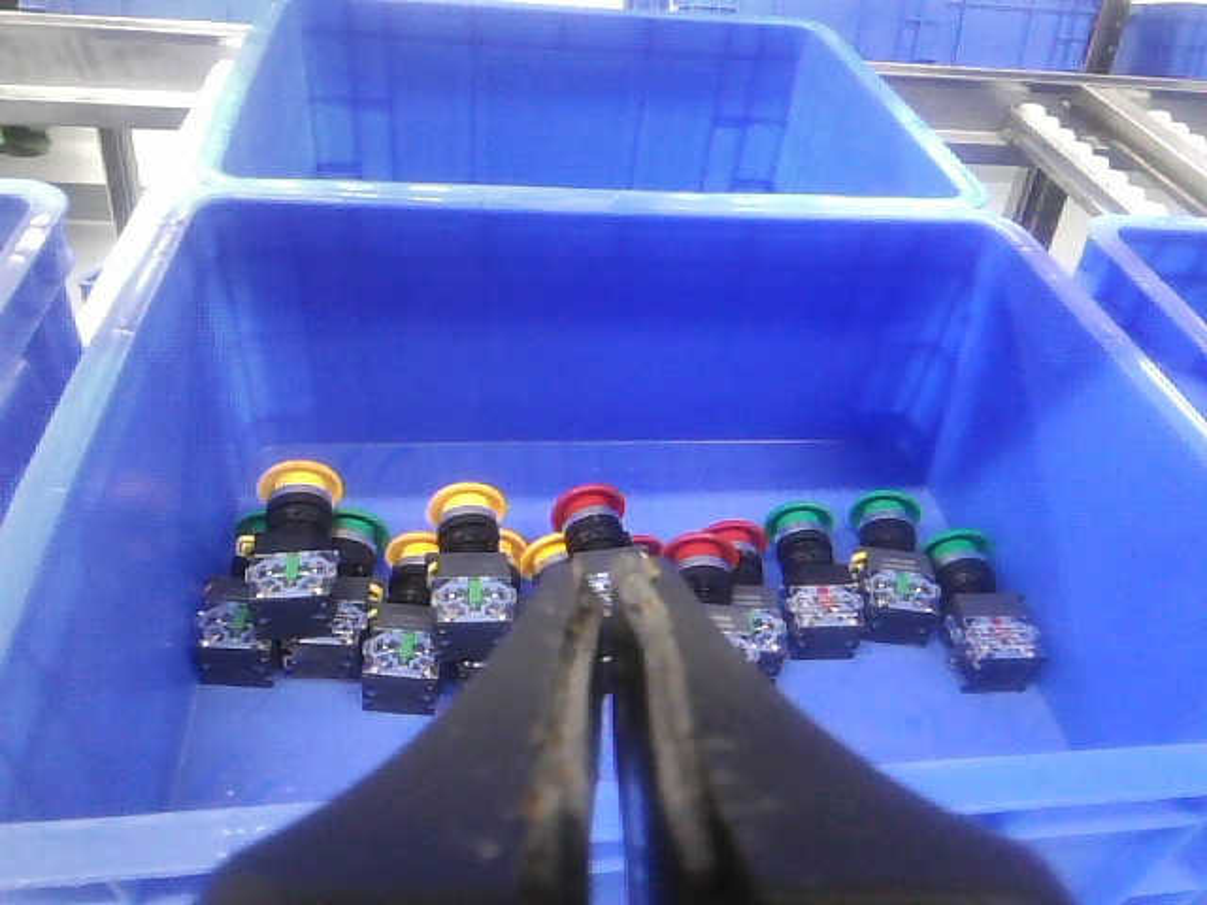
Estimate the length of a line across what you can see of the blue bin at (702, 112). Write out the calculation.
True span: about 42.9 cm
Edges: (226, 90), (925, 127)
Span in the image = sqrt((925 - 226)^2 + (127 - 90)^2) = 700 px
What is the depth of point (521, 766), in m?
0.075
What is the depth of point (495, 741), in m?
0.079
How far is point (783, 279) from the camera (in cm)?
50.6
